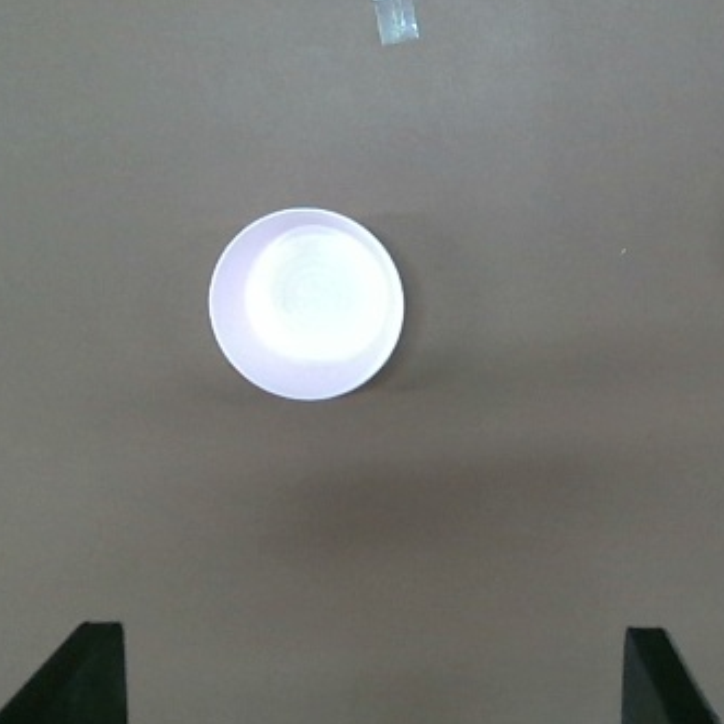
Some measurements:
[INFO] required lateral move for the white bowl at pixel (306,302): left
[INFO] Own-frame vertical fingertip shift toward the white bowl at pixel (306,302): up
